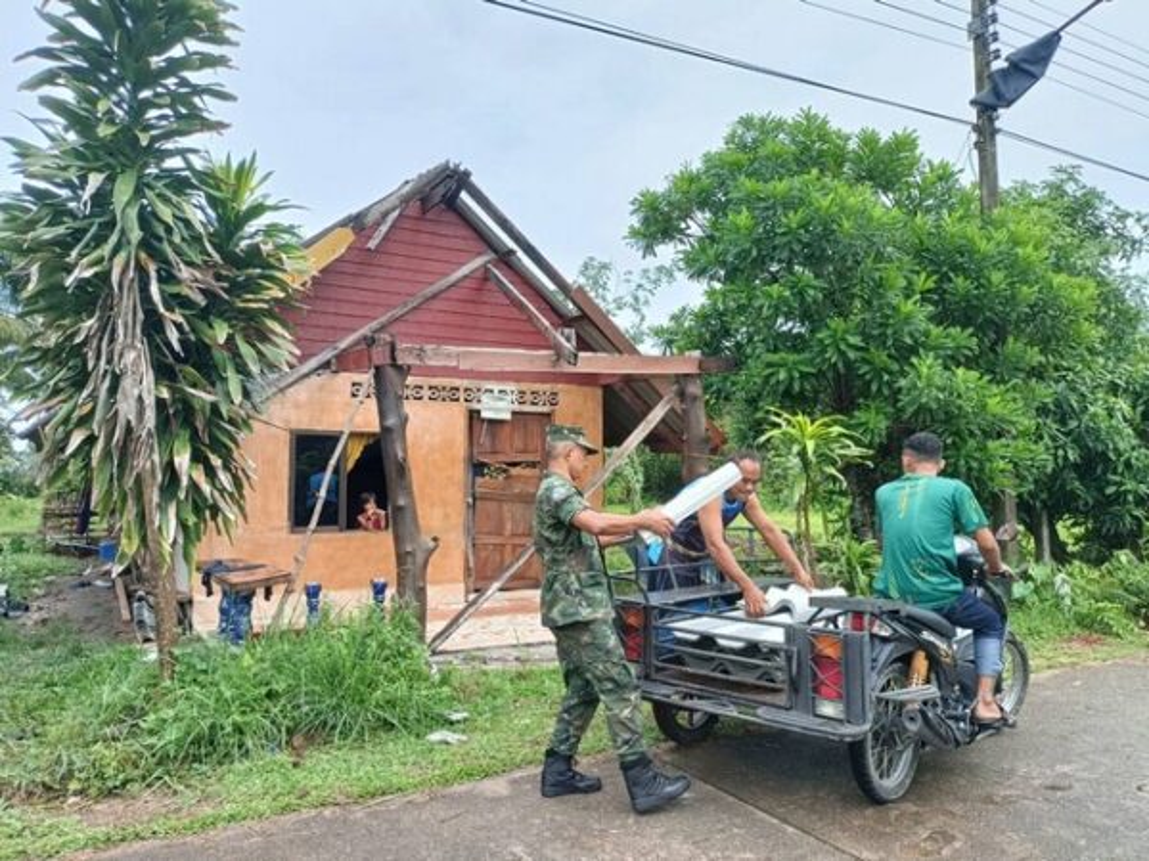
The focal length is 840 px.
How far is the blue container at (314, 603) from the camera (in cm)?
613.7
